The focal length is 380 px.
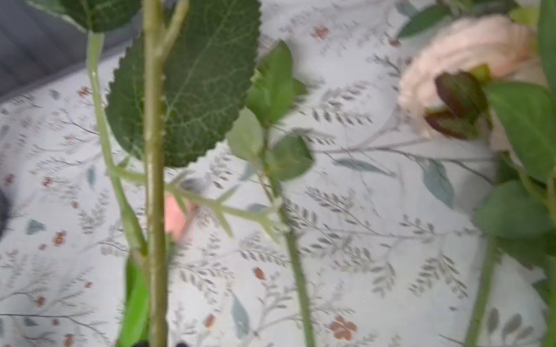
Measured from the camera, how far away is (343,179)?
1.049 feet

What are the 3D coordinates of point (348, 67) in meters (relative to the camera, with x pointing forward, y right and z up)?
(0.364, 0.057, 0.088)

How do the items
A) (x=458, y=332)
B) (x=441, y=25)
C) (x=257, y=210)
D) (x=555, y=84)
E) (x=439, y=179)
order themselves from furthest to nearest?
(x=441, y=25) > (x=257, y=210) > (x=439, y=179) > (x=458, y=332) > (x=555, y=84)

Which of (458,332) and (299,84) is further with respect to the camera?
(299,84)

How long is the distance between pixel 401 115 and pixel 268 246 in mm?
140

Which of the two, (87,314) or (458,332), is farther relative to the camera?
(87,314)

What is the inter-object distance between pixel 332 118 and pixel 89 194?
10.03 inches

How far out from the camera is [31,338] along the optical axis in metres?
0.318

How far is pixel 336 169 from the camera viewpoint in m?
0.325

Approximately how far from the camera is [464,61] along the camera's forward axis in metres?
0.260

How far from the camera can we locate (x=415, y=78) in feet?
0.913

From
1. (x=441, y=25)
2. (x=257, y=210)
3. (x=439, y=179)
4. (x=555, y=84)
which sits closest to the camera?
(x=555, y=84)

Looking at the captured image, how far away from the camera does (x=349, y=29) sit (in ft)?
1.255

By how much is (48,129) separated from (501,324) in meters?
0.474

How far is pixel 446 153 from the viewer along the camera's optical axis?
0.311 m

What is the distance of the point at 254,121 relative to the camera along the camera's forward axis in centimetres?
33.1

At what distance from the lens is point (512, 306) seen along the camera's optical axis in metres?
0.264

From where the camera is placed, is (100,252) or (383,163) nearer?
(383,163)

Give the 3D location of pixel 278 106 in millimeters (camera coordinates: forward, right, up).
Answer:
(335, -2, 54)

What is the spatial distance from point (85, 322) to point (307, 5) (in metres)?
0.364

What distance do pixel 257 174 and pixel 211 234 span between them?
0.061 m

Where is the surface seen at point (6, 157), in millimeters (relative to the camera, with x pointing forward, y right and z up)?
(442, -368, 18)

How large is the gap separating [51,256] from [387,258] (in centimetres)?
30.9
